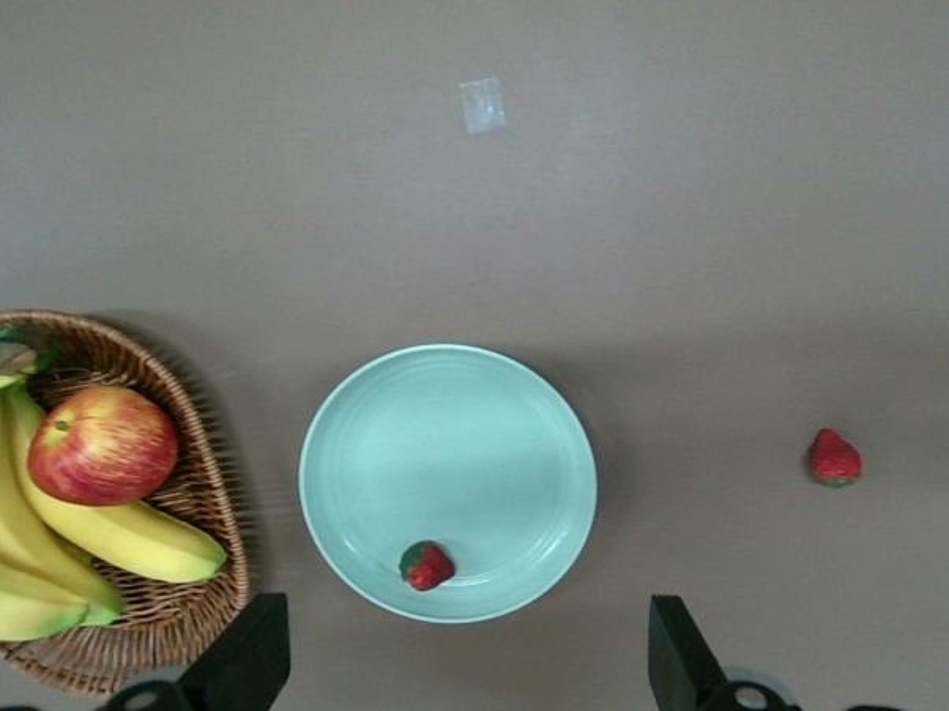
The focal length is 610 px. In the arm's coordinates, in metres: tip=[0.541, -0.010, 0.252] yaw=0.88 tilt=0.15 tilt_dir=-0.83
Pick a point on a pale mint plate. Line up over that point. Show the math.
Pale mint plate: pixel (448, 464)
Where the gripper would land: (501, 383)
Error right in the image: about -0.038 m
Error up in the image: about -0.057 m
Image right, in the arm's axes = (cos(yaw), sin(yaw)) = (cos(0.88), sin(0.88)) = (0.637, 0.771)
Image up, in the arm's axes = (-sin(yaw), cos(yaw)) = (-0.771, 0.637)
Move = error right * image right + error up * image up = -0.038 * (0.637, 0.771) + (-0.057) * (-0.771, 0.637) = (0.020, -0.066) m
Goal = tip + move = (0.541, -0.010) + (0.020, -0.066) = (0.561, -0.076) m
Length of the move = sqrt(0.020^2 + (-0.066)^2) = 0.069 m
Lined up before moving (within 0.02 m)? 0.069 >= 0.02, so no
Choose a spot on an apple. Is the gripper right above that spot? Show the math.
Apple: pixel (103, 446)
Where the gripper would land: (501, 383)
Error right in the image: about -0.229 m
Error up in the image: about -0.017 m
Image right, in the arm's axes = (cos(yaw), sin(yaw)) = (cos(0.88), sin(0.88)) = (0.637, 0.771)
Image up, in the arm's axes = (-sin(yaw), cos(yaw)) = (-0.771, 0.637)
Move = error right * image right + error up * image up = -0.229 * (0.637, 0.771) + (-0.017) * (-0.771, 0.637) = (-0.133, -0.187) m
Goal = tip + move = (0.541, -0.010) + (-0.133, -0.187) = (0.408, -0.197) m
Length of the move = sqrt((-0.133)^2 + (-0.187)^2) = 0.229 m
Lined up (within 0.02 m)? 0.229 >= 0.02, so no
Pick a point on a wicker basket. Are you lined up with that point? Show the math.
Wicker basket: pixel (205, 513)
Where the gripper would land: (501, 383)
Error right in the image: about -0.209 m
Error up in the image: about -0.087 m
Image right, in the arm's axes = (cos(yaw), sin(yaw)) = (cos(0.88), sin(0.88)) = (0.637, 0.771)
Image up, in the arm's axes = (-sin(yaw), cos(yaw)) = (-0.771, 0.637)
Move = error right * image right + error up * image up = -0.209 * (0.637, 0.771) + (-0.087) * (-0.771, 0.637) = (-0.066, -0.217) m
Goal = tip + move = (0.541, -0.010) + (-0.066, -0.217) = (0.475, -0.227) m
Length of the move = sqrt((-0.066)^2 + (-0.217)^2) = 0.227 m
Lined up (within 0.02 m)? 0.227 >= 0.02, so no
